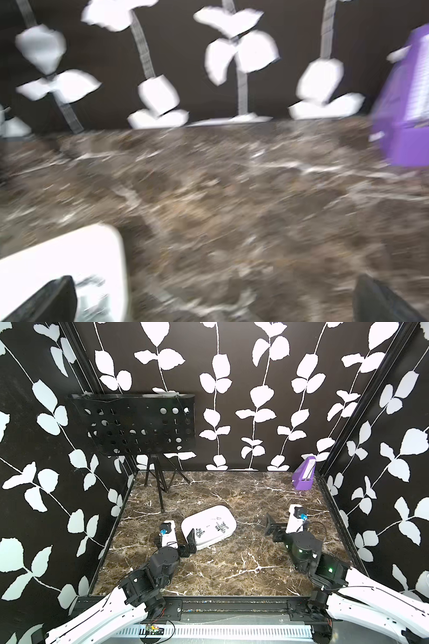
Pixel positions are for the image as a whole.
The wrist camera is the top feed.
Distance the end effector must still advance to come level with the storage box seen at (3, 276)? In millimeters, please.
About 186 millimeters.
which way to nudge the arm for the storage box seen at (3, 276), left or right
Left.
